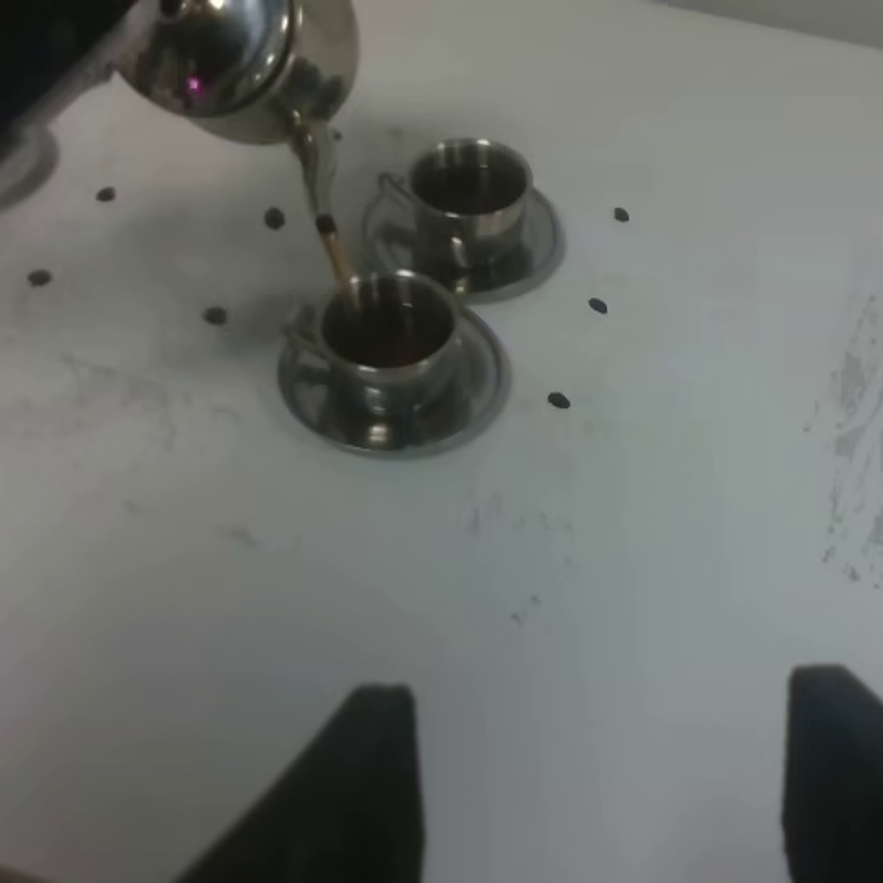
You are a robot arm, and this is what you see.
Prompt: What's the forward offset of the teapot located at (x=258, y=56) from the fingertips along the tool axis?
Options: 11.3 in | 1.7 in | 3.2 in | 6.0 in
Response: 11.3 in

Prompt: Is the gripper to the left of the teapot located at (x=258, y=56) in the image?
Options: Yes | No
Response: No

